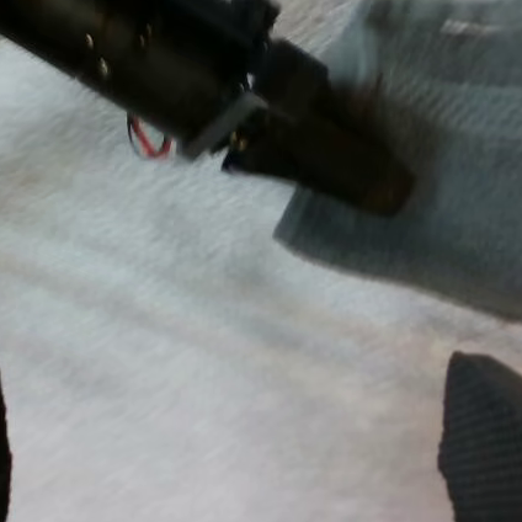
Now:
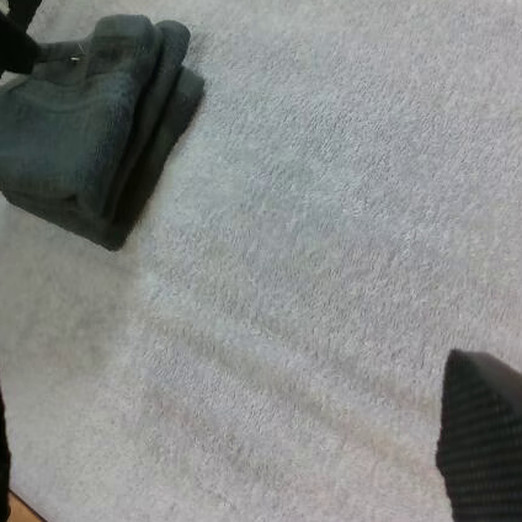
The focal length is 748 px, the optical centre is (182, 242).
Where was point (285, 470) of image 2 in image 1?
[120, 381]
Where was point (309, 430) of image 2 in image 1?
[139, 339]
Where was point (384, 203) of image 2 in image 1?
hidden
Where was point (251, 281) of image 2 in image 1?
[70, 204]
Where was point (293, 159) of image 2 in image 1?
hidden
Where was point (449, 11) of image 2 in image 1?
out of view
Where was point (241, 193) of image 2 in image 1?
[50, 118]
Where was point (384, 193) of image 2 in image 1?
hidden
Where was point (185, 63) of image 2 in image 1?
out of view
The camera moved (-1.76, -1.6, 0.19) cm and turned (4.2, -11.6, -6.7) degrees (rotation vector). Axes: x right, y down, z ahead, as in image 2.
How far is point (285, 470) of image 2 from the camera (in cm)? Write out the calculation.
In image 1: (120, 381)
Lens distortion: small
Without the rotation = (120, 381) rotated by (-4.2, 11.6, 6.7) degrees = (253, 439)
Disparity in x = 253 - 285 = -32 px
Pixels from centre = 253 - 182 = 71 px
Depth = (focal length × move right - pixels from centre × move ahead) / disparity = (748 × (-1.76) - 71 × 0.19) / (-32) = (-1316.48 - 13.49) / (-32) = -1329.97 / (-32) = 41.6 cm
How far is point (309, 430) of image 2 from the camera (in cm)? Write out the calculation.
In image 1: (139, 339)
Lens distortion: small
Without the rotation = (139, 339) rotated by (-4.2, 11.6, 6.7) degrees = (277, 400)
Disparity in x = 277 - 309 = -32 px
Pixels from centre = 277 - 182 = 95 px
Depth = (focal length × move right - pixels from centre × move ahead) / disparity = (748 × (-1.76) - 95 × 0.19) / (-32) = (-1316.48 - 18.05) / (-32) = -1334.53 / (-32) = 41.7 cm
